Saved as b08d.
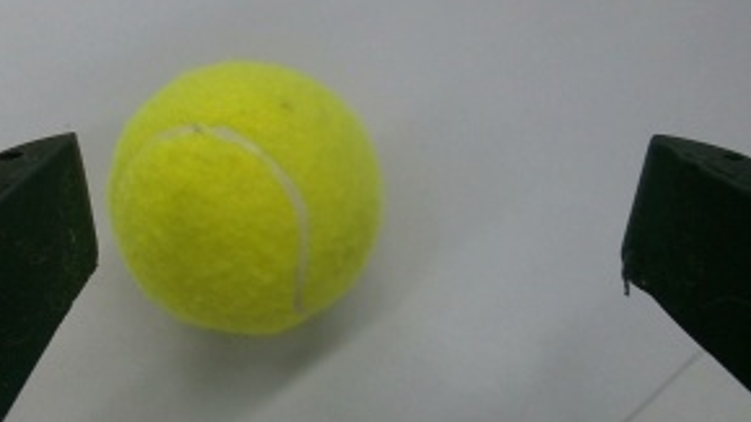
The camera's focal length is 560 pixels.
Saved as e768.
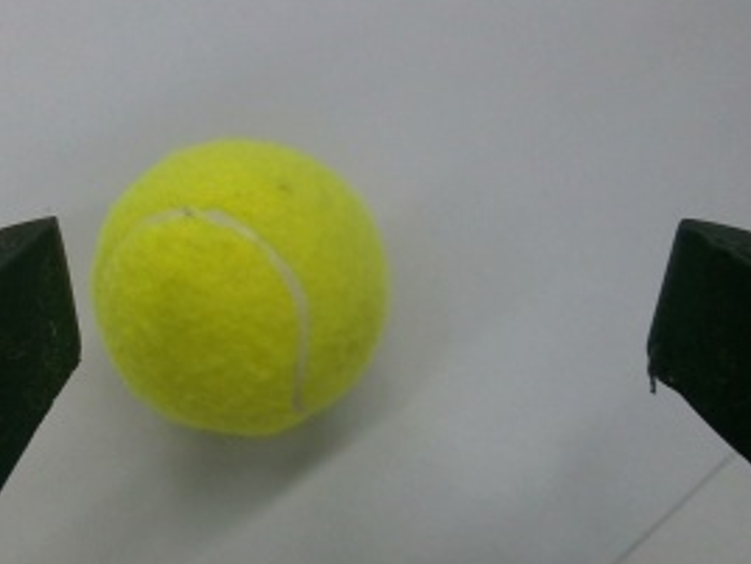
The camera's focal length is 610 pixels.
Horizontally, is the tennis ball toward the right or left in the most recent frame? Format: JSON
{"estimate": "left"}

